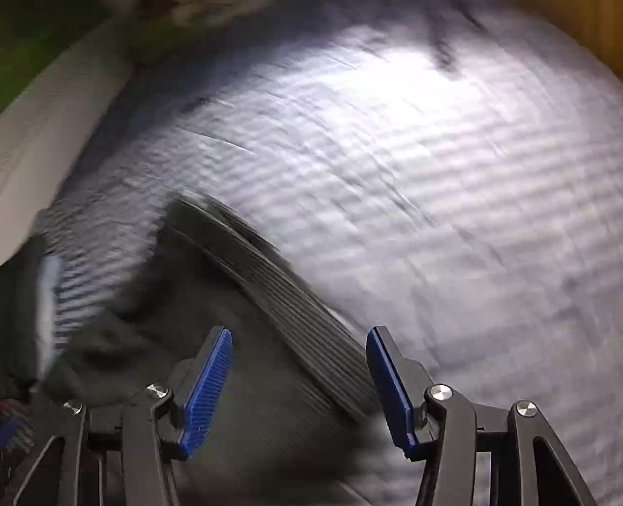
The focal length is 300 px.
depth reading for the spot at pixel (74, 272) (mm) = 465
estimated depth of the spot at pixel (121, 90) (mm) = 1114
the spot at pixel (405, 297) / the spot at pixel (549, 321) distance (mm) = 125
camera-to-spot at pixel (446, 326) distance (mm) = 210
